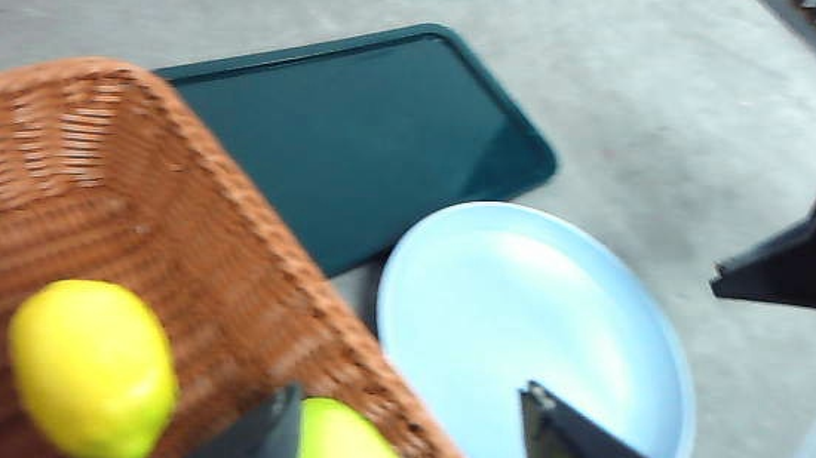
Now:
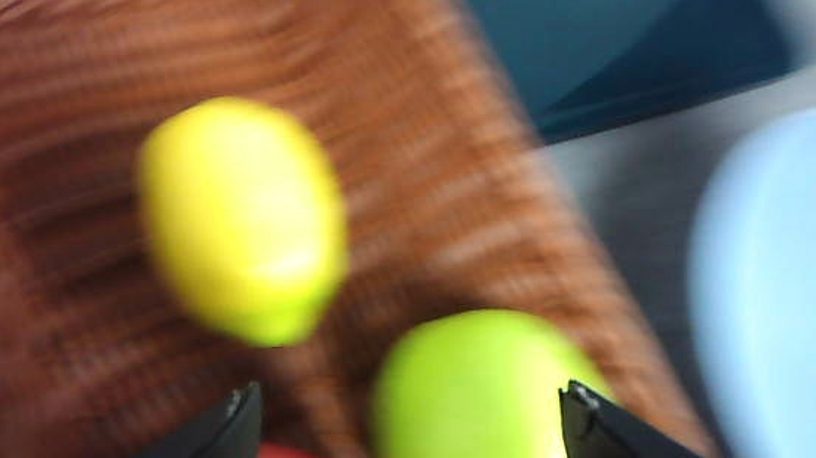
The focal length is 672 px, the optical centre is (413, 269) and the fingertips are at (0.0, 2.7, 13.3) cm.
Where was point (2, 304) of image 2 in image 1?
out of view
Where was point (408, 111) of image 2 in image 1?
[229, 258]
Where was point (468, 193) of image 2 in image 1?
[285, 312]
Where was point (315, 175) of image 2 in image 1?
[148, 324]
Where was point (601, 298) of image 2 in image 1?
[392, 375]
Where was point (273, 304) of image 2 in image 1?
[125, 428]
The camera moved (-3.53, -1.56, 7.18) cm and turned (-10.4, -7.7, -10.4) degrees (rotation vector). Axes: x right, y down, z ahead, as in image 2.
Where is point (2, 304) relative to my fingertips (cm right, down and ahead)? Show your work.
Same point in image 1: out of view, so can't triangulate
Depth by eye ≈ 19.6 cm
Right of the camera = (x − centre x) × depth / focal length = (2 − 413) × 19.6 / 672 = -12.0 cm
Down from the camera = (y − centre y) × depth / focal length = (304 − 269) × 19.6 / 672 = 1.0 cm
Offset = (right, down, depth) − fingertips = (-12.0, 1.0, 19.6) − (0.0, 2.7, 13.3) = (-12.0, -1.7, 6.3) cm
Between the fingers? no
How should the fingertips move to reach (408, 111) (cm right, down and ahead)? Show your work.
Same point in image 1: (229, 258)
Lens distortion: small
Without the rotation = (229, 258) rotated by (10.4, 7.7, 10.4) degrees = (336, 112)
Disparity in x = 336 − 408 = -72 px
Pixels from centre = 336 − 413 = -77 px
Depth = (focal length × move right − pixels from centre × move ahead) / disparity = (672 × (-3.53) − (-77) × 7.18) / (-72) = (-2372.16 − (-552.86)) / (-72) = -1819.3 / (-72) = 25.3 cm
Right of the camera = (x − centre x) × depth / focal length = (408 − 413) × 25.3 / 672 = -0.2 cm
Down from the camera = (y − centre y) × depth / focal length = (111 − 269) × 25.3 / 672 = -5.9 cm
Offset = (right, down, depth) − fingertips = (-0.2, -5.9, 25.3) − (0.0, 2.7, 13.3) = (-0.2, -8.6, 12.0) cm
Between the fingers? no
